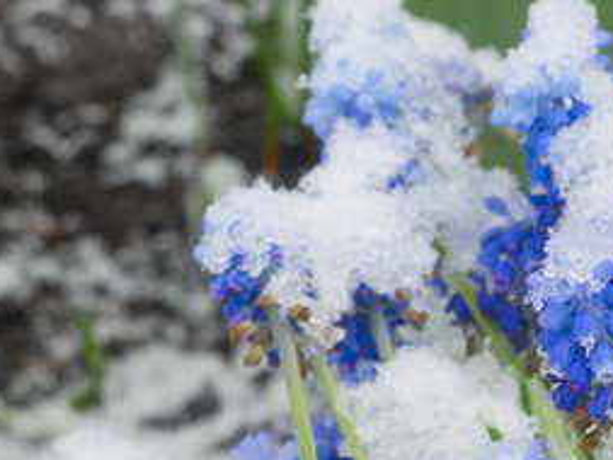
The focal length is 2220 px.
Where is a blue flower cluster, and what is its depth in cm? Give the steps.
Location: (541, 194)
Opposite edges: (500, 328), (599, 30)
Span in the image = sqrt((599 - 500)**2 + (328 - 30)**2) = 314 px
True span ~ 4.6 cm
Depth = focal length * true span / span in the image = 2220 * 4.6 / 314 = 32.5 cm
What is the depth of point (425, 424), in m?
0.313
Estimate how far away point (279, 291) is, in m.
0.293
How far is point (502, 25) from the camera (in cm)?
42.0
